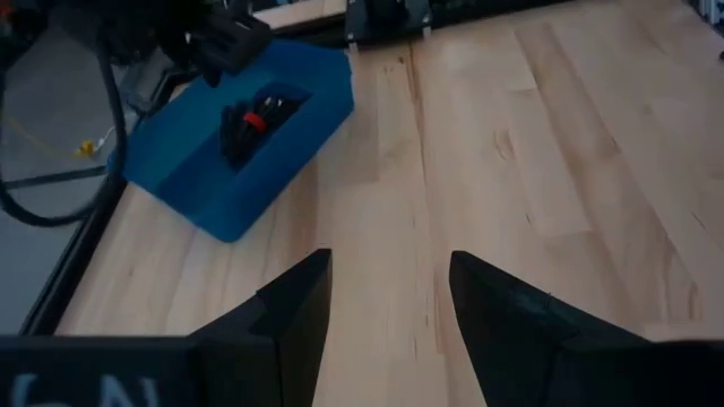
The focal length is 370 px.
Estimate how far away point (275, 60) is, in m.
0.51
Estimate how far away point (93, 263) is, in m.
0.42
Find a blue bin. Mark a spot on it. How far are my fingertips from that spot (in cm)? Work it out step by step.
Where the fingertips would meet: pixel (398, 271), depth ≈ 11.0 cm
Blue bin: pixel (222, 196), depth ≈ 34.4 cm
Forward = object depth - fingertip depth = 34.4 - 11.0 = 23.4 cm
Right of the fingertips ≈ -14.4 cm
Down from the fingertips ≈ -3.0 cm
Total distance = √(forward² + right² + down²) = √(23.4² + (-14.4)² + (-3.0)²) = 27.6 cm
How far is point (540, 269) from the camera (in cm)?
29.8
